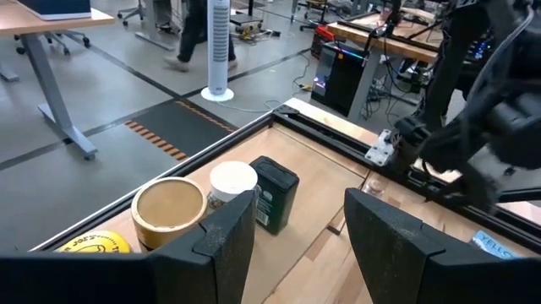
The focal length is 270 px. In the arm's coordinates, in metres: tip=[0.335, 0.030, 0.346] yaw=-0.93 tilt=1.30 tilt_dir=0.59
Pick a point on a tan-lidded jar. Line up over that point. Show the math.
Tan-lidded jar: pixel (169, 208)
Spot straight below the gripper: below the picture
Error right in the picture ≈ -0.081 m
Error up in the picture ≈ 0.079 m
Picture right, in the arm's axes = (cos(yaw), sin(yaw)) = (cos(-0.93), sin(-0.93)) = (0.598, -0.802)
Picture up, in the arm's axes = (-sin(yaw), cos(yaw)) = (0.802, 0.598)
Move = error right * picture right + error up * picture up = -0.081 * (0.598, -0.802) + 0.079 * (0.802, 0.598) = (0.015, 0.112) m
Target = tip + move = (0.335, 0.030) + (0.015, 0.112) = (0.350, 0.142) m
Length of the move = sqrt(0.015^2 + 0.112^2) = 0.113 m
Lined up before moving (within 0.02 m)? 0.113 >= 0.02, so no
